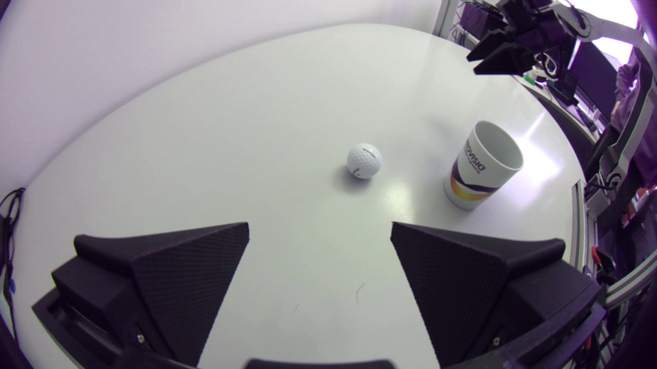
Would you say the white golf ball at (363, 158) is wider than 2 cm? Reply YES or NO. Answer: YES
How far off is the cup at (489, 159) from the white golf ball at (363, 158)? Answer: 14.6 cm
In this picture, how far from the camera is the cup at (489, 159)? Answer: 19.9 cm
